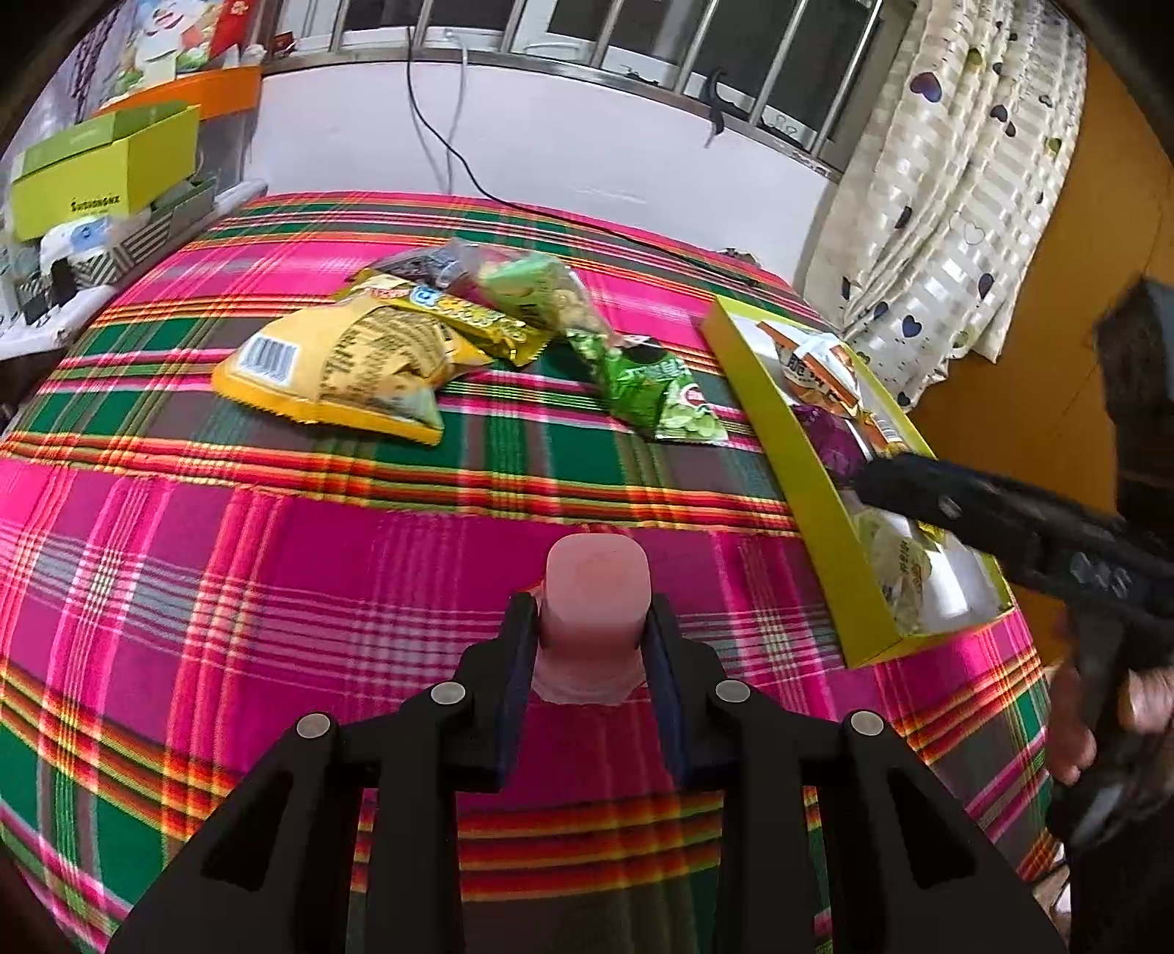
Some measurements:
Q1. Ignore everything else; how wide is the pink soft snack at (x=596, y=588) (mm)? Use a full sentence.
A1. The width across the pink soft snack at (x=596, y=588) works out to 24 mm.

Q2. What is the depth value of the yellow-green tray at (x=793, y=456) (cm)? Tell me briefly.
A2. The yellow-green tray at (x=793, y=456) sits 21.9 cm from the camera.

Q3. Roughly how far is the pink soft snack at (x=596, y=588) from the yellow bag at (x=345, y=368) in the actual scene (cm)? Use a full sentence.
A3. The distance of the pink soft snack at (x=596, y=588) from the yellow bag at (x=345, y=368) is about 11.3 cm.

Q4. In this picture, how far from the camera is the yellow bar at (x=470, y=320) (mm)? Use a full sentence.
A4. The yellow bar at (x=470, y=320) appears at a camera distance of 226 mm.

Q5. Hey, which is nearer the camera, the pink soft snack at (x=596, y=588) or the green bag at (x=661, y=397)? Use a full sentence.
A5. Measured from the camera, the closer of the pink soft snack at (x=596, y=588) and the green bag at (x=661, y=397) is the pink soft snack.

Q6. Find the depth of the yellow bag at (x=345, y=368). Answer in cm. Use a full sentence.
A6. Looking through the camera, the yellow bag at (x=345, y=368) is about 13.7 cm away.

